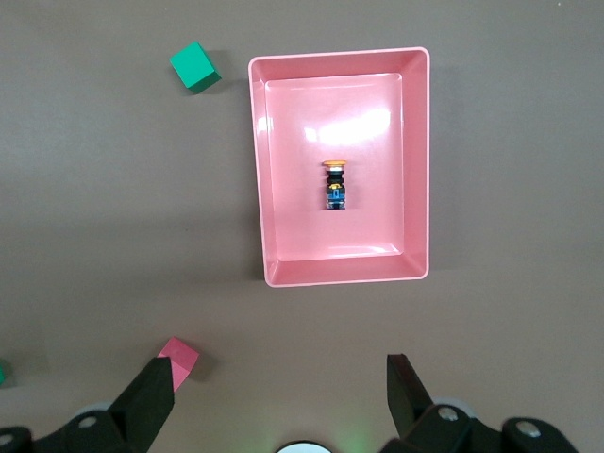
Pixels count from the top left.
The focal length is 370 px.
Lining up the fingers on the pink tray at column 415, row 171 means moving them 7.1 in right and 3.9 in up.
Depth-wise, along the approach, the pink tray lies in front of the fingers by 15.5 in.
